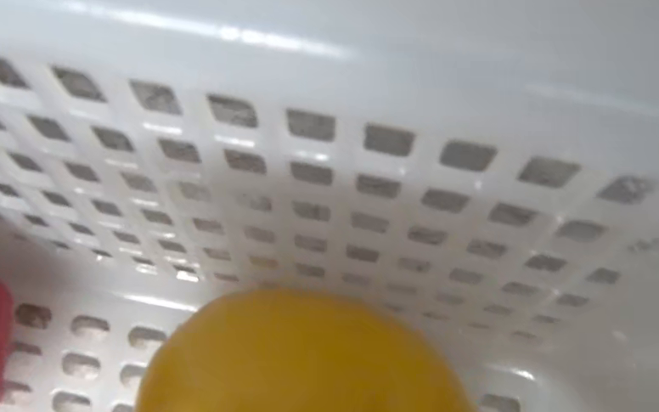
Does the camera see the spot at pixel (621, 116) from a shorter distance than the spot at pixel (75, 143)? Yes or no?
yes
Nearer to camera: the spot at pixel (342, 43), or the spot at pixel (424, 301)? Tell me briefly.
Going with the spot at pixel (342, 43).
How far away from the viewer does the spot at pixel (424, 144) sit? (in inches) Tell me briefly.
It's about 2.9 inches away.
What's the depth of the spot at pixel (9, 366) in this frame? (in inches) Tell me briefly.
The camera is 6.0 inches from the spot at pixel (9, 366).
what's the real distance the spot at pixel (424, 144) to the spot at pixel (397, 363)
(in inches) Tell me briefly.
Straight line: 2.1 inches.
